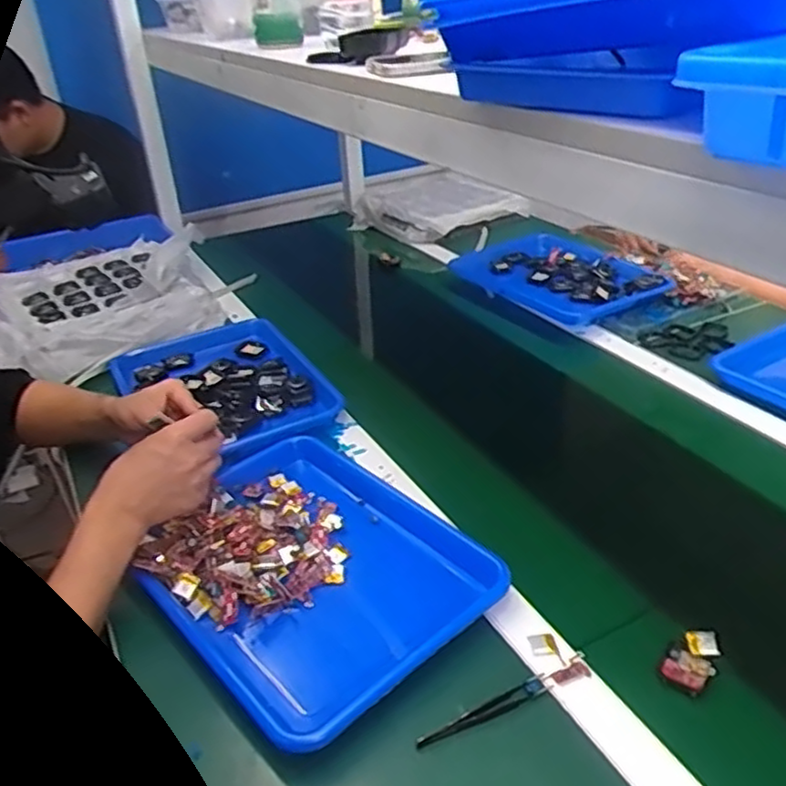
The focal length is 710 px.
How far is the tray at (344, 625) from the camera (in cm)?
68.3
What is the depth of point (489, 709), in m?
0.55
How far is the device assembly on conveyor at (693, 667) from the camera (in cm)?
57.7
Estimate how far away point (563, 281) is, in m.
1.18
